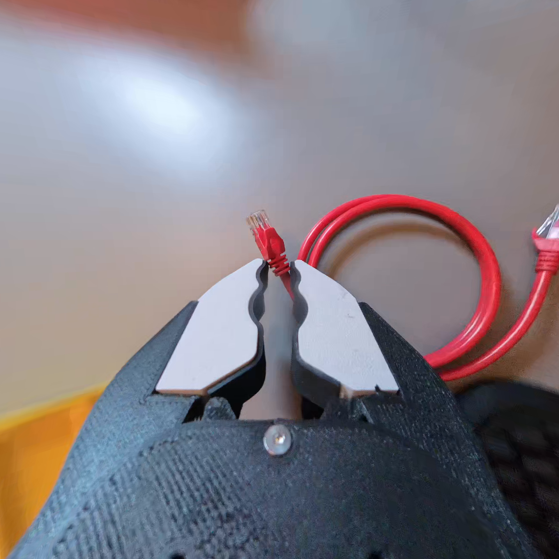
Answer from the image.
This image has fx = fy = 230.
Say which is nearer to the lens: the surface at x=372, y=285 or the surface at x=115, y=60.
The surface at x=372, y=285
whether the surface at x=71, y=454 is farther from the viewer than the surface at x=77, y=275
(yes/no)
No
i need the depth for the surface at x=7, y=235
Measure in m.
0.191 metres
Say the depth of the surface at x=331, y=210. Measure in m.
0.161 metres
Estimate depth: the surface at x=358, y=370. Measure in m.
0.069 metres
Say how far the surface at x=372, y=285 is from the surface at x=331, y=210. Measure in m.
0.058 metres
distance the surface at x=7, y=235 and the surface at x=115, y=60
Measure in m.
0.167 metres
